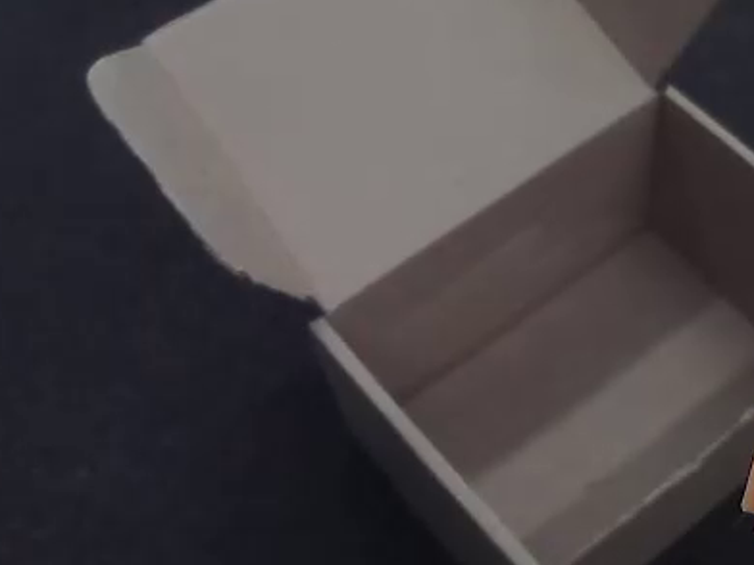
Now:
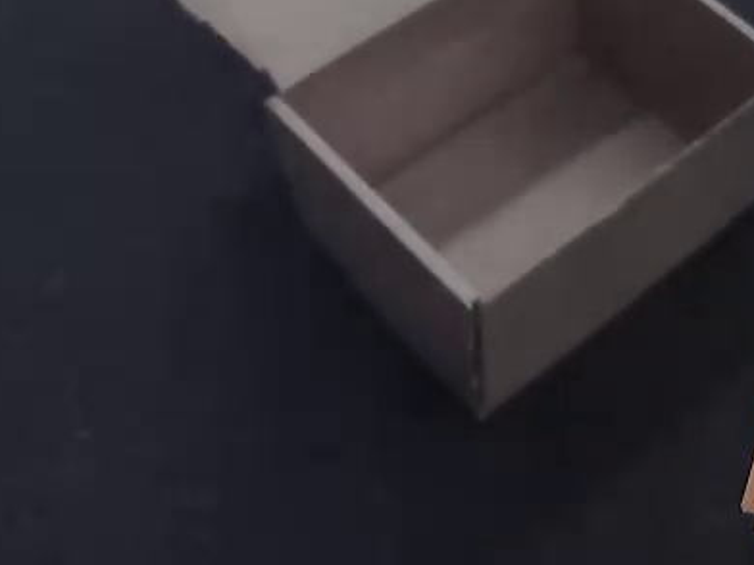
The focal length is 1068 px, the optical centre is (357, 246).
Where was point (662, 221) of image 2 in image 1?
[740, 455]
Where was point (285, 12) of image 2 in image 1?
[331, 216]
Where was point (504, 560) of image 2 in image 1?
out of view
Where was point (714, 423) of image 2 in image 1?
out of view
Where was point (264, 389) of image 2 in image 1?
out of view
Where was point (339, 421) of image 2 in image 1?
out of view
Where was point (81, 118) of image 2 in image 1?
[105, 286]
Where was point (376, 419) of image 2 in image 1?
out of view
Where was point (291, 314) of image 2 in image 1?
[336, 531]
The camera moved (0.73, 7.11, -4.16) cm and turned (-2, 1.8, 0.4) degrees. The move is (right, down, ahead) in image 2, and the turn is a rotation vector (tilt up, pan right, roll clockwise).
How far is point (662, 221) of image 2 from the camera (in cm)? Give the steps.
Match in image 1: (740, 455)
Lens distortion: too large to triangulate
Depth by eye ≈ 39.9 cm
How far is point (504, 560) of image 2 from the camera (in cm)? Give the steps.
Match in image 1: out of view, so can't triangulate
Depth by eye ≈ 38.6 cm
